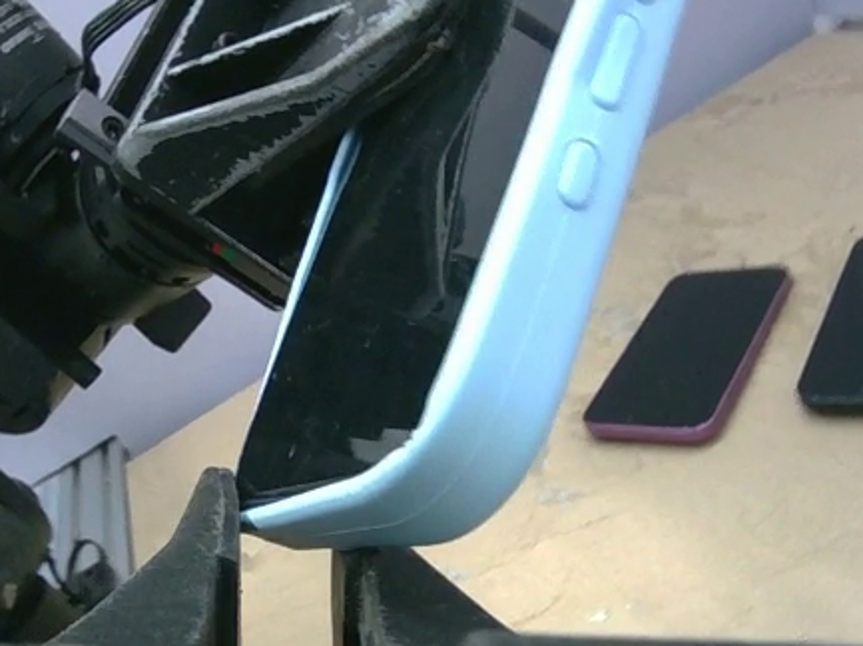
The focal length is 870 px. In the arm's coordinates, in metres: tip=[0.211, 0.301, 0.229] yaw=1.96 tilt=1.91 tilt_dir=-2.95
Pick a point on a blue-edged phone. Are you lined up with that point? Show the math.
Blue-edged phone: at (479, 180)
Going straight down, the gripper lands: below the picture
Gap right in the picture ~ 0.049 m
Gap up in the picture ~ -0.006 m, after correcting for the viewing angle (in raw pixels, the point is above the landing spot)
Picture right, in the arm's axes = (cos(yaw), sin(yaw)) = (cos(1.96), sin(1.96)) = (-0.379, 0.925)
Picture up, in the arm's axes = (-sin(yaw), cos(yaw)) = (-0.925, -0.379)
Move = gap right * picture right + gap up * picture up = 0.049 * (-0.379, 0.925) + (-0.006) * (-0.925, -0.379) = (-0.013, 0.048) m
Target = tip + move = (0.211, 0.301) + (-0.013, 0.048) = (0.198, 0.349) m
Distance to move = sqrt((-0.013)**2 + 0.048**2) = 0.050 m
Lined up (within 0.02 m)? 0.050 >= 0.02, so no
